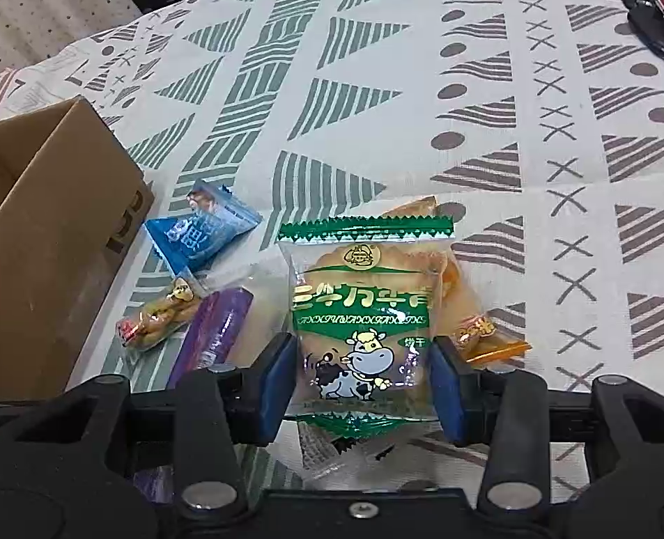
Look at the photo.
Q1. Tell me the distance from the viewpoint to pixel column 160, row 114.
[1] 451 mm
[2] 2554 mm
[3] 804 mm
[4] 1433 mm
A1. 1

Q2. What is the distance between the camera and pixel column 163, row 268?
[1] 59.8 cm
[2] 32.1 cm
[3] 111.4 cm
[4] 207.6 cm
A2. 2

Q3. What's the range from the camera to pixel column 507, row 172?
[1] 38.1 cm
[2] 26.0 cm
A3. 2

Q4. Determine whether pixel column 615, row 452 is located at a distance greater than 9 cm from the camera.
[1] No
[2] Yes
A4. 1

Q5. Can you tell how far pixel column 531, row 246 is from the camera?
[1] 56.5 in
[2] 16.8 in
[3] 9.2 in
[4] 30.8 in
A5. 3

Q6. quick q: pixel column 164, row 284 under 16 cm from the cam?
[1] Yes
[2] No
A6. 2

